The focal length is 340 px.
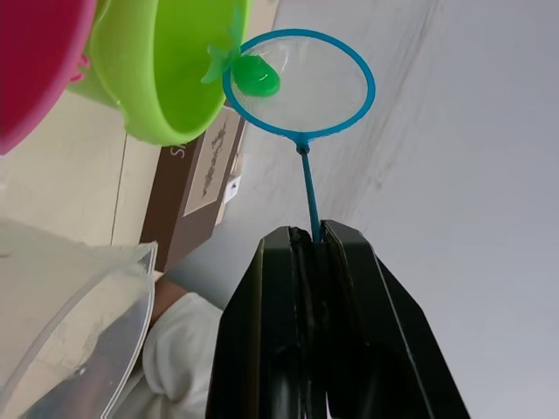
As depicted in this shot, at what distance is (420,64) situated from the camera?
598 millimetres

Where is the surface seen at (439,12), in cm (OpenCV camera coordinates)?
(27.6, -33.5, 58.2)

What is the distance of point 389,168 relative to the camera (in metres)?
0.65

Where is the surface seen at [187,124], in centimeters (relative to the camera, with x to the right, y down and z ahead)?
(-5.2, -4.6, 19.1)

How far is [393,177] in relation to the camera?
0.66 meters

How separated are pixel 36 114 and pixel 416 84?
2.059 ft

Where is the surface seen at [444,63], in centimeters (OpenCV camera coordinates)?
(28.8, -25.2, 59.3)

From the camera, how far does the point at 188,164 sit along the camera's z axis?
386 mm

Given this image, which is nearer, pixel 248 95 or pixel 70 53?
pixel 70 53

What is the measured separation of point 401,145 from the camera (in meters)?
0.64

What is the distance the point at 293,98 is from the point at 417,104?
20.58 inches

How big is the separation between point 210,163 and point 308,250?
39.6 centimetres

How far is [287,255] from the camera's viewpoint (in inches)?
2.82

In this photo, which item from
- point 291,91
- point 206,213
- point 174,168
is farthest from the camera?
point 206,213

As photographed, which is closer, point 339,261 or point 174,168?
point 339,261

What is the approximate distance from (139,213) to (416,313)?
1.225 feet

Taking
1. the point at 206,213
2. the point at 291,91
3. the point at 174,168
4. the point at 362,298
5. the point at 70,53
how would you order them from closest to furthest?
the point at 362,298 < the point at 70,53 < the point at 291,91 < the point at 174,168 < the point at 206,213

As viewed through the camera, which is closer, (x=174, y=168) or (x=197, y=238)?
(x=174, y=168)

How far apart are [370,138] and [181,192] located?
0.40 metres

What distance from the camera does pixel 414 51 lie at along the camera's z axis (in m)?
0.60

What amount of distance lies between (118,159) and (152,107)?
177mm

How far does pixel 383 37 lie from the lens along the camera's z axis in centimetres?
60.5

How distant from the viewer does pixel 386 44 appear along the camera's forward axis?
1.987ft
